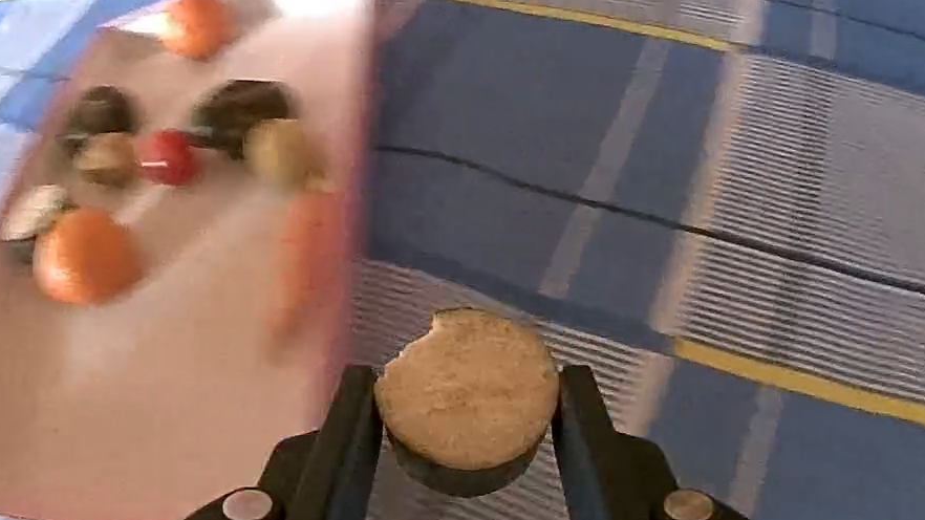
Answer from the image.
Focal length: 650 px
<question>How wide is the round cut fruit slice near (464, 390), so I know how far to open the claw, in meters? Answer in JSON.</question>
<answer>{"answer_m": 0.034}</answer>
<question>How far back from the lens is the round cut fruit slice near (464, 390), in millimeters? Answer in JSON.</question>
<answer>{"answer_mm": 108}</answer>
